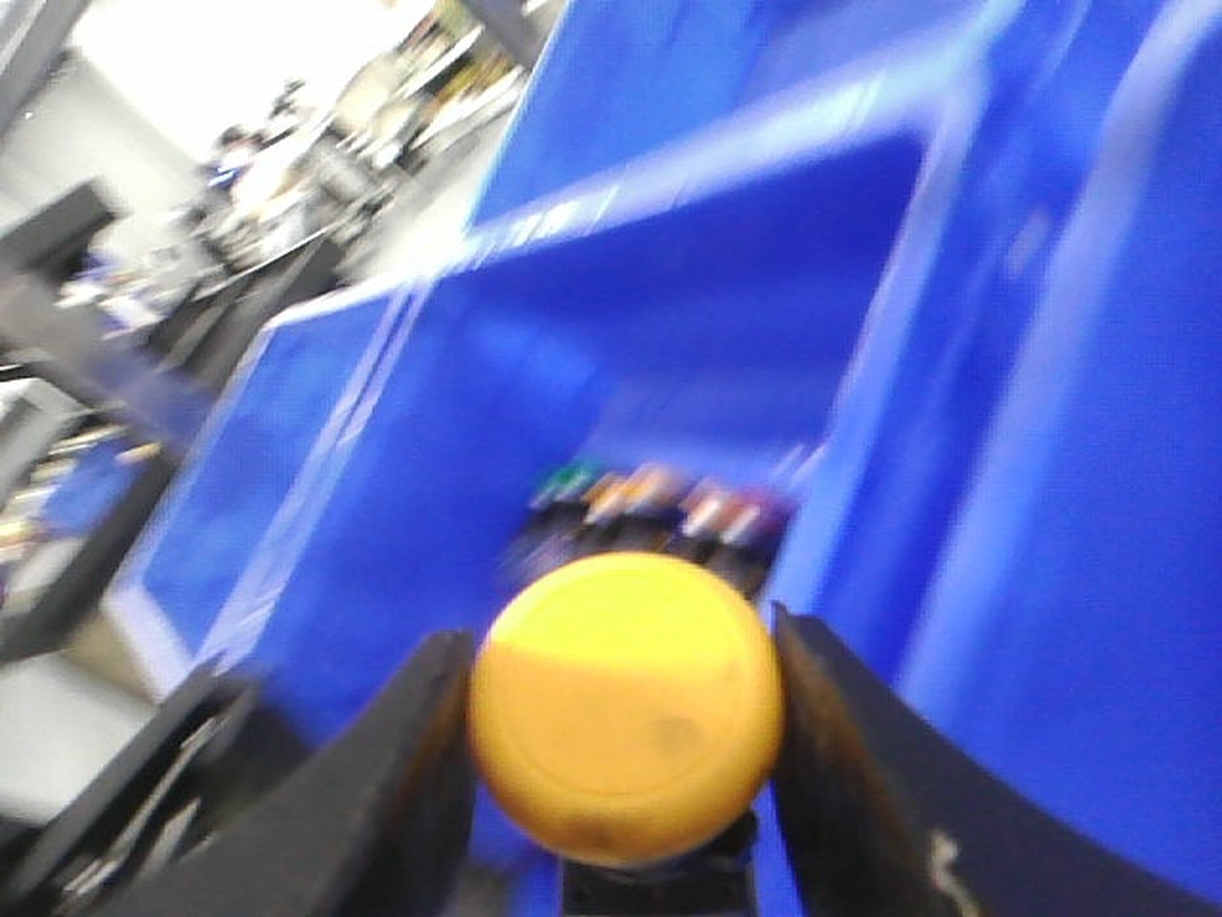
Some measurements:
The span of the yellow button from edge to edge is 30 mm.
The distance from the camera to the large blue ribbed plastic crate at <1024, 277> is 300 mm.
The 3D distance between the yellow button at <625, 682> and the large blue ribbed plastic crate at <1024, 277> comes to 252 mm.
